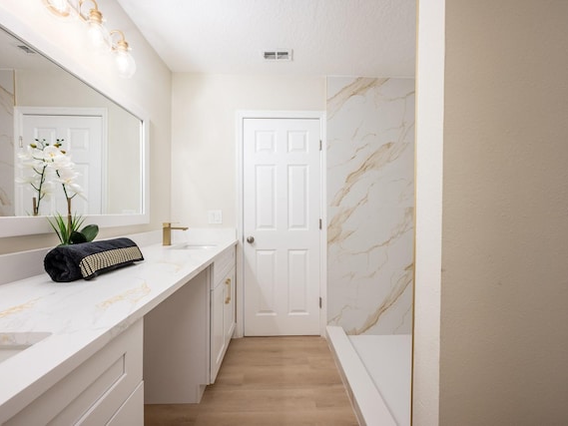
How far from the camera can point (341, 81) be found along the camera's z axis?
8.54ft

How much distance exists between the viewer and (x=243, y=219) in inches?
103

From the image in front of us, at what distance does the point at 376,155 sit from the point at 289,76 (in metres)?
1.10

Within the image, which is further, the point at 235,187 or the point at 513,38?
the point at 235,187

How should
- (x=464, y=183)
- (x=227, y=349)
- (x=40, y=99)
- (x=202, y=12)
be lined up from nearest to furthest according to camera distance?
(x=464, y=183) → (x=40, y=99) → (x=202, y=12) → (x=227, y=349)

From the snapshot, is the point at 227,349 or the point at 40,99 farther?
the point at 227,349

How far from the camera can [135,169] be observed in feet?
6.50

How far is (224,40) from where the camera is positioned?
2.07 metres

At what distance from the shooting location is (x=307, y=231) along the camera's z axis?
264cm

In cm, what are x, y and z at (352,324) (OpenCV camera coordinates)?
(64, 104, 259)

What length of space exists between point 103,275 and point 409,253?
2.43 meters

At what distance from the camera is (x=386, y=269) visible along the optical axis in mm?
2598

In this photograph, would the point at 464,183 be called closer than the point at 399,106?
Yes

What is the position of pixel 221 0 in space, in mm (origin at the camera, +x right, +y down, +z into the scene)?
(-379, -1284, 1684)

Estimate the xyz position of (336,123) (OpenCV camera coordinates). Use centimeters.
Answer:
(50, -84, 259)

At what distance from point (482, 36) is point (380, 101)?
1917 mm

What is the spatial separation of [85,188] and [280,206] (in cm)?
156

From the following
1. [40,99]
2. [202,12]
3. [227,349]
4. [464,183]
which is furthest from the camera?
[227,349]

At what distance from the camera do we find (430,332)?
2.81ft

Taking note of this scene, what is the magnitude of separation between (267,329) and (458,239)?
2.17m

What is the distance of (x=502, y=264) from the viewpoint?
2.70 ft

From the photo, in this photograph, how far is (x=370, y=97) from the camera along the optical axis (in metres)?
2.61

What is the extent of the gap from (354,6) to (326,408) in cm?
244
